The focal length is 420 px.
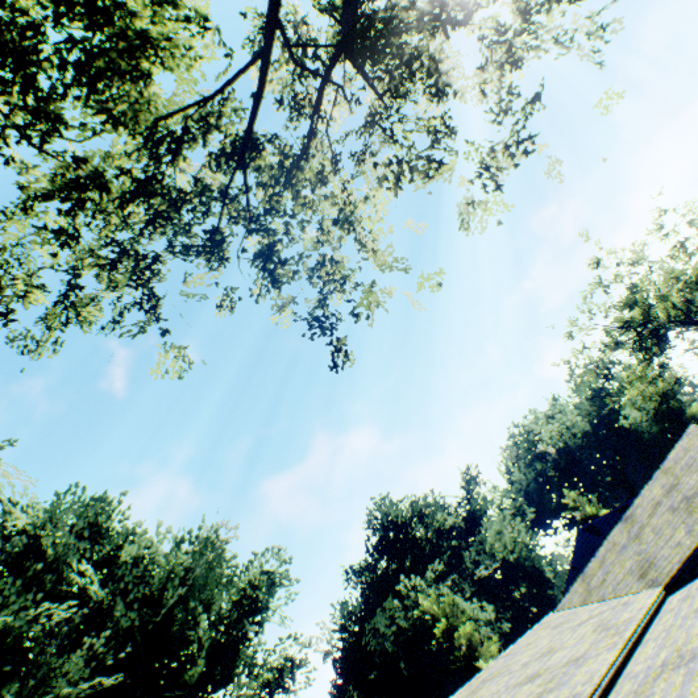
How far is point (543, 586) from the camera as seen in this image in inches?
1799

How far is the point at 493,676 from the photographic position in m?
13.7

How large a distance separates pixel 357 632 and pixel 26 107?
57381 millimetres

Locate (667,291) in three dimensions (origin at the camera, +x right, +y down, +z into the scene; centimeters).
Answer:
(2724, -501, 3507)

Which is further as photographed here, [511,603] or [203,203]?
[511,603]

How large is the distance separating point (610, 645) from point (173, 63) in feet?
53.4

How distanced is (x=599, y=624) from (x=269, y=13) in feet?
54.4

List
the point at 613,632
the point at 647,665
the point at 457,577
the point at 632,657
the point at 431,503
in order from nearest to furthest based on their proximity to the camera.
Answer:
the point at 647,665, the point at 632,657, the point at 613,632, the point at 457,577, the point at 431,503

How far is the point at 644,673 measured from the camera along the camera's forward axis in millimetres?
7862

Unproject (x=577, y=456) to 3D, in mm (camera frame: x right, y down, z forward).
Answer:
(42699, 19670, 78793)

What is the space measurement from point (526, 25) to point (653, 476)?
58.0 feet

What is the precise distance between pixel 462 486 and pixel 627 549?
41817mm

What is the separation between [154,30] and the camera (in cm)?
817

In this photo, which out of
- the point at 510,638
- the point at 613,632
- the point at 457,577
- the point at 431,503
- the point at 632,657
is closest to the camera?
the point at 632,657

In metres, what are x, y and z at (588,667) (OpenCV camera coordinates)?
(5.19, 6.83, 9.43)

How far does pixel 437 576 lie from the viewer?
4605 cm

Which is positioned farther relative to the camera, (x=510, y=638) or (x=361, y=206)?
(x=510, y=638)

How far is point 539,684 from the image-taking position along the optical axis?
1020 cm

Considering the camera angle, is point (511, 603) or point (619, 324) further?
point (511, 603)

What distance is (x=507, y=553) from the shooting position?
4257cm

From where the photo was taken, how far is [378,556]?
176 ft

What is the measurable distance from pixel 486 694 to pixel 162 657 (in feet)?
88.2

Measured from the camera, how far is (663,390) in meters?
78.3
